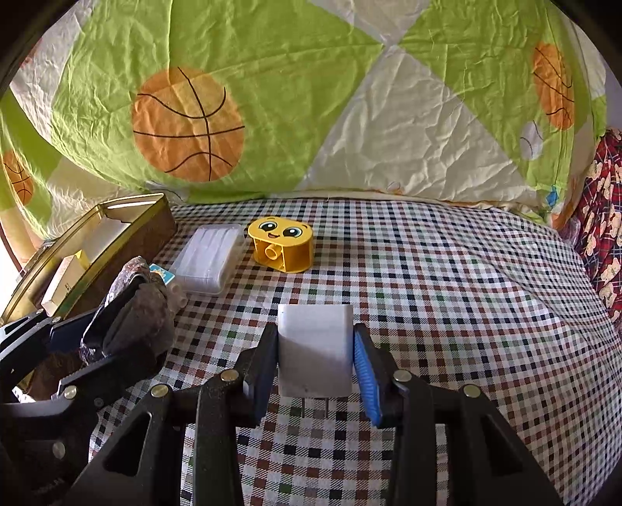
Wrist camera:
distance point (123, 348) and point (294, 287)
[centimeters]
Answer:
around 14.1cm
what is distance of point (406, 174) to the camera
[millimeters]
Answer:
around 269mm
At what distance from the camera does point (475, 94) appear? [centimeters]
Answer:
around 18.4cm
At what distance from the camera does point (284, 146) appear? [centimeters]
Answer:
around 24.3cm
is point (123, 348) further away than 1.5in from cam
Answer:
yes
